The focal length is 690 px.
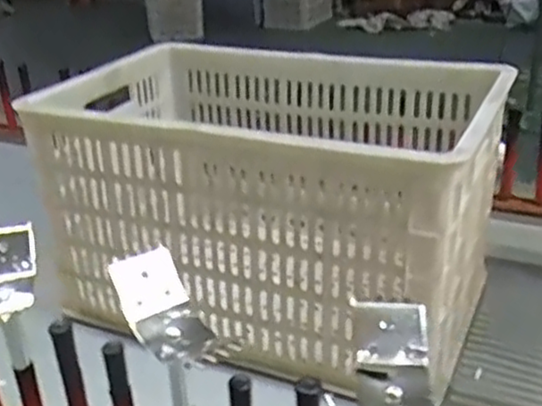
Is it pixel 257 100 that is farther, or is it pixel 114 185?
pixel 257 100

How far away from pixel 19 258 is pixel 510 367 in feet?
1.592

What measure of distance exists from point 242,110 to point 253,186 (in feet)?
0.856

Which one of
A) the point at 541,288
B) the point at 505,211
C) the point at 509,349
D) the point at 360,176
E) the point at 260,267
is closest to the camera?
the point at 360,176

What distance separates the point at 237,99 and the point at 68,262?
0.278 metres

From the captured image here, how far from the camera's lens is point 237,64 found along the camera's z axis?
82.3cm

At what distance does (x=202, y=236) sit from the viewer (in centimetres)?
65.7

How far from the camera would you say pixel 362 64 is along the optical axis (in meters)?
0.762

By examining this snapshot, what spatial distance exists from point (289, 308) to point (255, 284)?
3.9 cm

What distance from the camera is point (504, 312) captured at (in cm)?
78.2

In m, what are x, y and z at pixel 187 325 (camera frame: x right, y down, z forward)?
(-0.058, 0.086, 0.484)

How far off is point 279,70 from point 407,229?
31.5 cm

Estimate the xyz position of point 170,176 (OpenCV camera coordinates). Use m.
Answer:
(-0.094, -0.025, 0.643)

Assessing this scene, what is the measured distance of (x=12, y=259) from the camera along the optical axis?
0.529 m

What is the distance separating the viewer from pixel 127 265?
1.566ft

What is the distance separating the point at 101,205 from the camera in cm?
68.6

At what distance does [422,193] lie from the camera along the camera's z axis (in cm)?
54.4

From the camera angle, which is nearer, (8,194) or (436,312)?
(436,312)

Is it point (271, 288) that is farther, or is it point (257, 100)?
point (257, 100)

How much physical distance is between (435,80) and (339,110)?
0.115 m

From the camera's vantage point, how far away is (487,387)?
674 millimetres

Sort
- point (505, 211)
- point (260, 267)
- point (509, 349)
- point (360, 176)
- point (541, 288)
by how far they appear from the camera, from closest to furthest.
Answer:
point (360, 176) < point (260, 267) < point (509, 349) < point (541, 288) < point (505, 211)

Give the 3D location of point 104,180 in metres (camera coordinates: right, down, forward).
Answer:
(-0.163, -0.022, 0.671)
